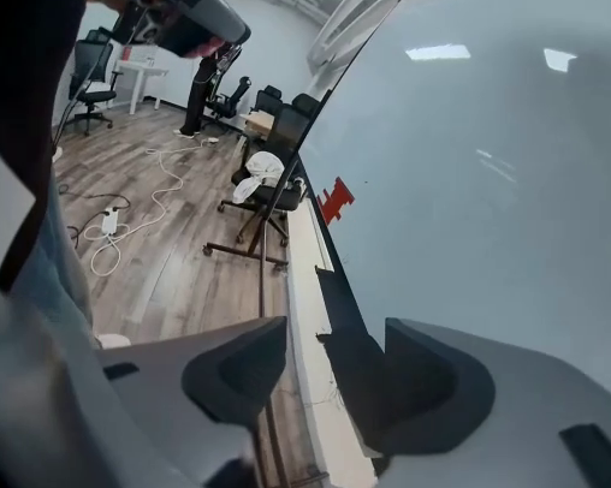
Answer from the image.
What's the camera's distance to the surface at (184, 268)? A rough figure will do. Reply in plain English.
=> That's 41in.
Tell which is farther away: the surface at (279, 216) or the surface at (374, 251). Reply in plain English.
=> The farther one is the surface at (279, 216).
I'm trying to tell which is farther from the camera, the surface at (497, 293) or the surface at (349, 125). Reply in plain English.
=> The surface at (349, 125).
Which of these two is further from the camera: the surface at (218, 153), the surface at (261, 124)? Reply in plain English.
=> The surface at (218, 153).
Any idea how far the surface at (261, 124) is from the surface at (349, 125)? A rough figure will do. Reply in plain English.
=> My estimate is 56in.
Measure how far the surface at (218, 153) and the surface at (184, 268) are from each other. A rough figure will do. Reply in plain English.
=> roughly 77in
